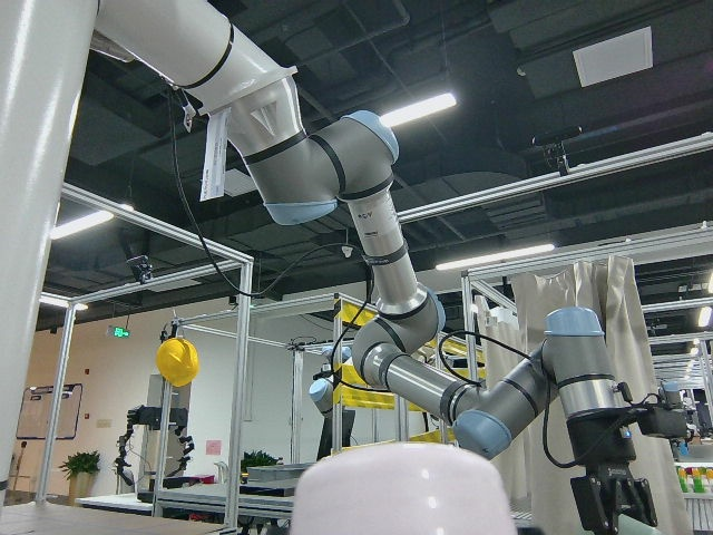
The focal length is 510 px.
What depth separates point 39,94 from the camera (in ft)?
1.587

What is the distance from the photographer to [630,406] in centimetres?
65.1

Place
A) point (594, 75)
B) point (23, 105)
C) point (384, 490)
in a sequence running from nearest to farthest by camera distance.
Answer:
point (384, 490)
point (23, 105)
point (594, 75)

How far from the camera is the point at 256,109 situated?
776mm

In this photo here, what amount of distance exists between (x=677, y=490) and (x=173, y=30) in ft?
5.853

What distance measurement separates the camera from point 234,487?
66.71 inches

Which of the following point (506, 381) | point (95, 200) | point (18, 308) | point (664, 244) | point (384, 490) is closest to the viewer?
point (384, 490)

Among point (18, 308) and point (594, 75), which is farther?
point (594, 75)

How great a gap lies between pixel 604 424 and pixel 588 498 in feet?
0.308

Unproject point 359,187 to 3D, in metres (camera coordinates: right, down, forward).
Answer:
(0.003, -0.139, 0.916)

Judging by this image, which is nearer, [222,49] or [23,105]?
[23,105]

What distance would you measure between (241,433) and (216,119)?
4.143 ft

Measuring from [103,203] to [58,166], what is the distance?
1.024m

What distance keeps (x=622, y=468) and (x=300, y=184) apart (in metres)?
0.608

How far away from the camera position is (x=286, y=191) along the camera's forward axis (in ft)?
2.774

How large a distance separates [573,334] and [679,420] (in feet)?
0.521

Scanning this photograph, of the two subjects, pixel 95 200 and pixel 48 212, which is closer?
pixel 48 212

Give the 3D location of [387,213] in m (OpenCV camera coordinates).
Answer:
(0.055, -0.098, 0.969)

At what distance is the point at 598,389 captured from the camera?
66.4 centimetres

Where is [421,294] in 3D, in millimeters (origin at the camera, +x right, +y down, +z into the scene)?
(131, 59, 1055)

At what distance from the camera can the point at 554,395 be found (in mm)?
802

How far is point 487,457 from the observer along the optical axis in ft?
2.368

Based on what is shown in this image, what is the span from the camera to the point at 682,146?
122.6cm
